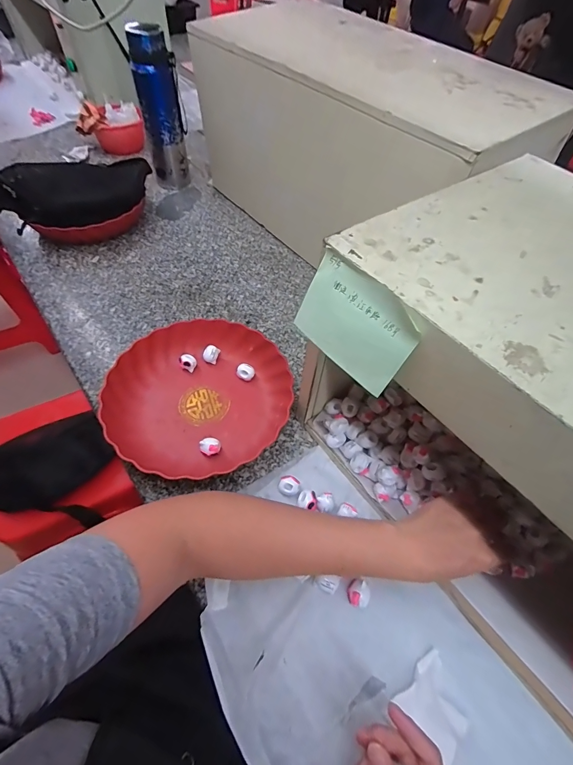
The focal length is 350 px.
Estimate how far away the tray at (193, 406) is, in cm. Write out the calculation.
Edge pixels: (98, 398), (293, 398)
Physical size: about 26.7 cm
Size in the image = 293 - 98 = 195 px
Depth = focal length * physical size / size in the image = 350 * 26.7 / 195 = 47.9 cm
